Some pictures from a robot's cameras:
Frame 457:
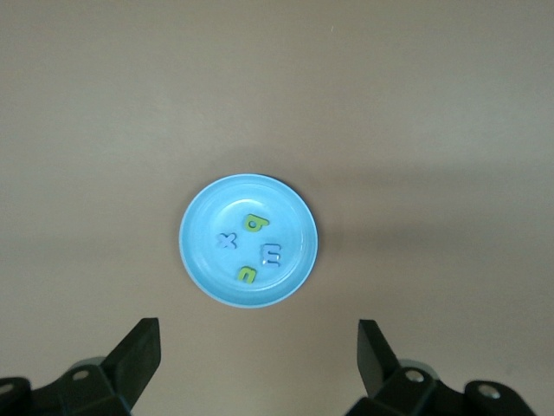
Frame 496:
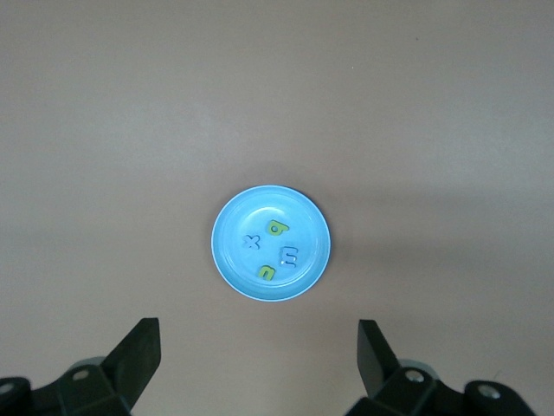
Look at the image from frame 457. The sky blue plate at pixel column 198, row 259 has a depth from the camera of 50.5 centimetres.
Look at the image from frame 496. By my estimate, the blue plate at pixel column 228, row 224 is 57.4 centimetres from the camera.
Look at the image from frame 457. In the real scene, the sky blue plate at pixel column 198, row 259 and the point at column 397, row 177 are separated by 32.1 centimetres, point to point.
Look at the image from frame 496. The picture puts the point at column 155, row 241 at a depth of 59.6 centimetres.
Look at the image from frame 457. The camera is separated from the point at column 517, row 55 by 46.4 centimetres.
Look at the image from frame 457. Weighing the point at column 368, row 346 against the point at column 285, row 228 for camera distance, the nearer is the point at column 368, row 346.
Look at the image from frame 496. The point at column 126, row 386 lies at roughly 12.0 centimetres from the camera.
